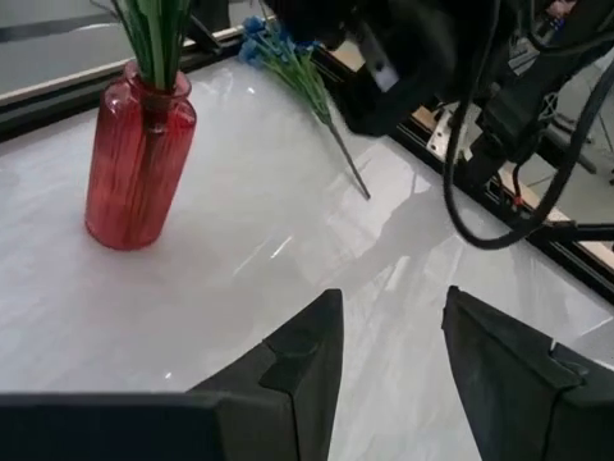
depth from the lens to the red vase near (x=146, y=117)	0.230 m.
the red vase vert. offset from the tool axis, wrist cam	Up by 0.038 m.
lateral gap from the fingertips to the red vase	Left by 0.130 m.
